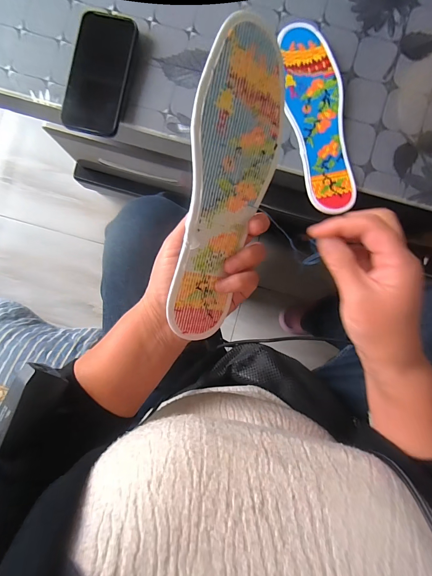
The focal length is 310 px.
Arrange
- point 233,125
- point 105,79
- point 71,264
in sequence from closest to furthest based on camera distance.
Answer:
1. point 233,125
2. point 105,79
3. point 71,264

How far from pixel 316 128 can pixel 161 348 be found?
0.345 m

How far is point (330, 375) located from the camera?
16.64 inches

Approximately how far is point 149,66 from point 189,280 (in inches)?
13.29

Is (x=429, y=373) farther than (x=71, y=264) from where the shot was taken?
No

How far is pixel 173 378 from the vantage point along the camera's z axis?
1.290 ft

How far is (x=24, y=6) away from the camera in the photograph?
1.378ft

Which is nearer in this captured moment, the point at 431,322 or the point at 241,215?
the point at 241,215

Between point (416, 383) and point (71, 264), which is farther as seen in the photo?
point (71, 264)

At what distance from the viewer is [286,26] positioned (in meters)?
0.406

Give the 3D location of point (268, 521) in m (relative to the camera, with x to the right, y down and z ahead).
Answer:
(0.030, 0.135, 0.173)

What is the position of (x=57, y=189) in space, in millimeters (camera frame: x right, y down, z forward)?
(-475, -293, 926)

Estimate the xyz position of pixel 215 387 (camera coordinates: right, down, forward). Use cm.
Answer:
(-0.1, 13.5, 41.0)

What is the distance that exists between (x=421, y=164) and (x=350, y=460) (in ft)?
1.259

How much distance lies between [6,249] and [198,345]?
76.4 centimetres

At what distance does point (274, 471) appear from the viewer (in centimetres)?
19.3

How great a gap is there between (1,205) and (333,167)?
967mm

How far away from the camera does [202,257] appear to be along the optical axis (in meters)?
0.250

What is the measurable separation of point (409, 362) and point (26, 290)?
100.8cm

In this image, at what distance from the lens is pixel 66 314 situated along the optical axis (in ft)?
3.100

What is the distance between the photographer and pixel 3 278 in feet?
2.994

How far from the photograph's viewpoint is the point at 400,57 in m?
0.414

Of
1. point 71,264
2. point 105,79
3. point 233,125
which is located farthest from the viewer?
point 71,264
